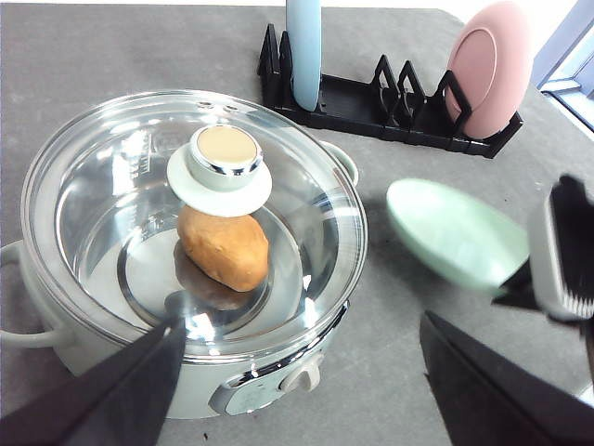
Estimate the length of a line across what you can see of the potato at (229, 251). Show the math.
Physical size: about 7.5 cm
Edge pixels: (182, 244), (267, 257)
Size in the image = sqrt((267 - 182)^2 + (257 - 244)^2) = 86 px
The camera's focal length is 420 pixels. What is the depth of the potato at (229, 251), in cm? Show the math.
Depth = focal length * physical size / size in the image = 420 * 7.5 / 86 = 36.6 cm
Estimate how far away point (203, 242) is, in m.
0.341
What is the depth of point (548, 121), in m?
0.891
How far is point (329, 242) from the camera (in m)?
0.367
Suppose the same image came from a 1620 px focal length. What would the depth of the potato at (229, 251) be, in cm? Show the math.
Depth = focal length * physical size / size in the image = 1620 * 7.5 / 86 = 141.3 cm
